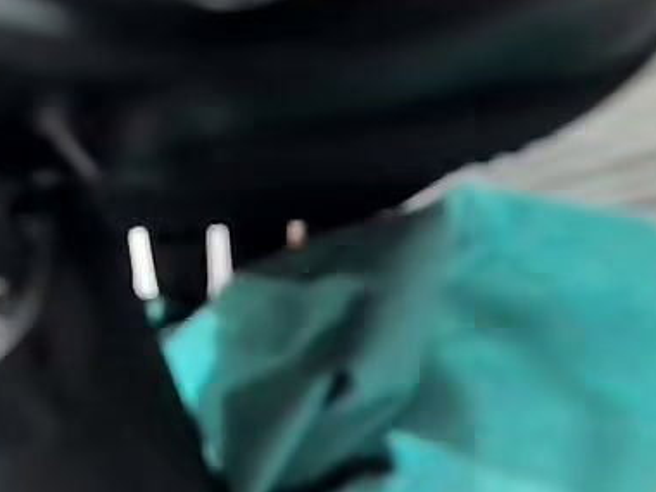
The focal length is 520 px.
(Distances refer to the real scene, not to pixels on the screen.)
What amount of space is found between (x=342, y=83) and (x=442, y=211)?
53mm

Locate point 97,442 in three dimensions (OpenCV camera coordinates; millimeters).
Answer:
(-27, 23, 56)

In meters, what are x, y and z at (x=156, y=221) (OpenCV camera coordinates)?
(-0.022, -0.003, 0.066)

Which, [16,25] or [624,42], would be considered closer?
[16,25]

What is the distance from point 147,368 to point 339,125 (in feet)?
0.121

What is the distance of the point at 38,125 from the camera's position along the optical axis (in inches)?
2.03

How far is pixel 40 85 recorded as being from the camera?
0.158 ft

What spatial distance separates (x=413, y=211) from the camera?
0.338ft

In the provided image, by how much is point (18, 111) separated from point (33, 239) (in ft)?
0.041

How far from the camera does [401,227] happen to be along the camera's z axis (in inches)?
3.81

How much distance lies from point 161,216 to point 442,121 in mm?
35

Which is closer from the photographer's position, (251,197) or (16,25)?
(16,25)

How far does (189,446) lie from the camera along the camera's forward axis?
6.9 centimetres

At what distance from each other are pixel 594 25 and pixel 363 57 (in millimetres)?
24

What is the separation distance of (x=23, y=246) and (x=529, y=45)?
5.5cm

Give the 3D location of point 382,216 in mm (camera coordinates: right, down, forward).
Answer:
(9, -5, 96)

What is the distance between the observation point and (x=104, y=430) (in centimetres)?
5.7

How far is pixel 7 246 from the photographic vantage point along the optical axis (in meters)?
0.051

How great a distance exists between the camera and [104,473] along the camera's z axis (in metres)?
0.058

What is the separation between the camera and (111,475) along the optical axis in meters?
0.058
